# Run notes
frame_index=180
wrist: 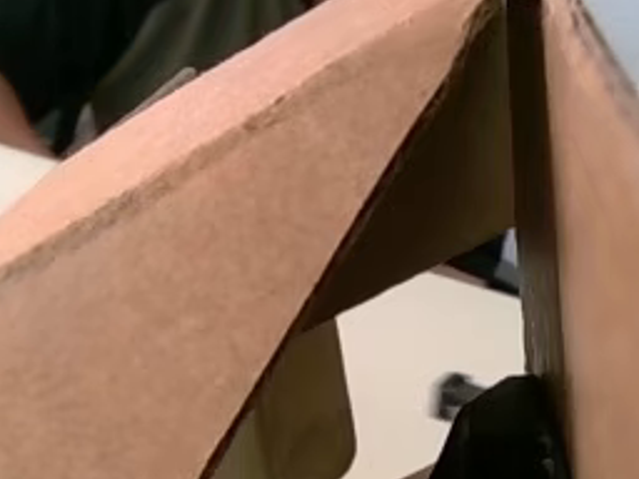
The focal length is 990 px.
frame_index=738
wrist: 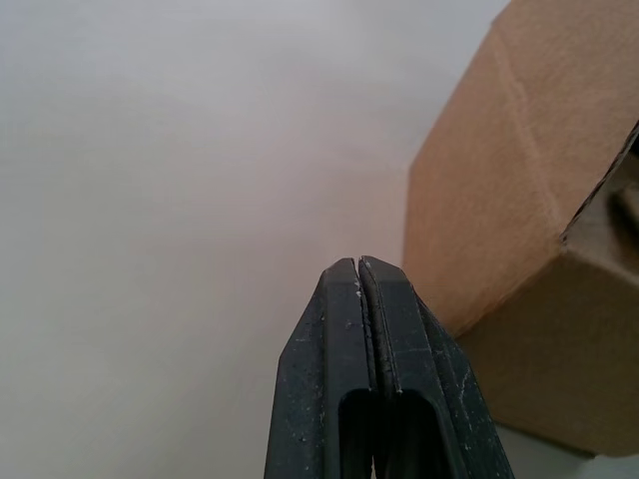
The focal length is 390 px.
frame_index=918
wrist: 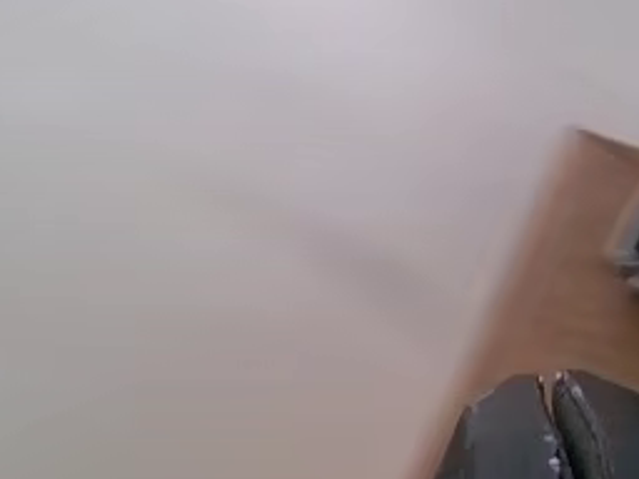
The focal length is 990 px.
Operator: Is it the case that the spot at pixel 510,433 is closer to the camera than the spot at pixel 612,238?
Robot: Yes.
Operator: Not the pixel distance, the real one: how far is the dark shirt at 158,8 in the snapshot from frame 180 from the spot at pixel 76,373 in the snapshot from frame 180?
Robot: 89.5 centimeters.
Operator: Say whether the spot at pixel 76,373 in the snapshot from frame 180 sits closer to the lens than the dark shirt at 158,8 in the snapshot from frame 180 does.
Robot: Yes.
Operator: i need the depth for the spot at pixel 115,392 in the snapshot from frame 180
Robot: 6.2 centimeters.
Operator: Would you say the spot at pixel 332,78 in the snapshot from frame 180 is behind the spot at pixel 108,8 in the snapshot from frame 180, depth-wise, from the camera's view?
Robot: No.
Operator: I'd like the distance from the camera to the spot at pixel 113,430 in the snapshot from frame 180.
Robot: 6.2 centimeters.
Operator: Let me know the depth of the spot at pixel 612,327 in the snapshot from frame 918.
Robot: 12.0 centimeters.
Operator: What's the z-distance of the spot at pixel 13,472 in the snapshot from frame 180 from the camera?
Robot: 6.5 centimeters.
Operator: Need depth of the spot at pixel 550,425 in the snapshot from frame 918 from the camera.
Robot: 7.8 centimeters.
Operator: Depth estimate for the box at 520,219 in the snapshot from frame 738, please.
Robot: 7.6 centimeters.
